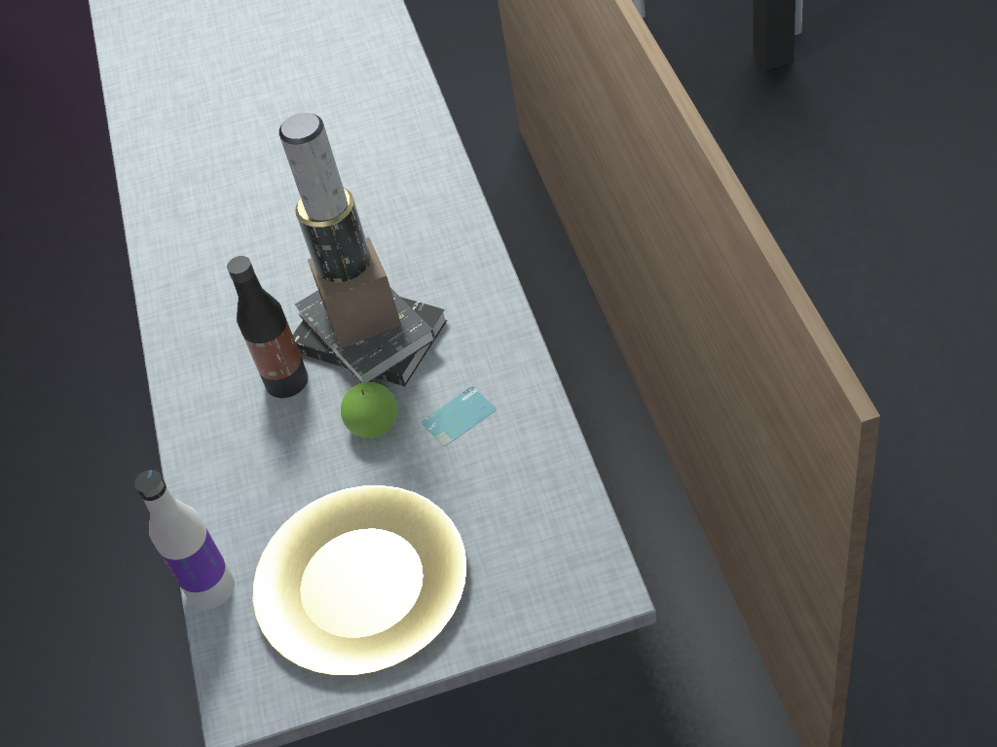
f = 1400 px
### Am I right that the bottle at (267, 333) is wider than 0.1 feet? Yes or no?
Yes.

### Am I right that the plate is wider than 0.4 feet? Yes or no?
Yes.

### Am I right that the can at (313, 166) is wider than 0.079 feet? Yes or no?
Yes.

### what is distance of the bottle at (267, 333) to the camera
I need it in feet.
5.8 feet.

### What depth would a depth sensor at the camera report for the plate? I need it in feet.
5.5 feet.

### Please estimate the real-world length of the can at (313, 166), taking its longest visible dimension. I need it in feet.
0.5 feet.

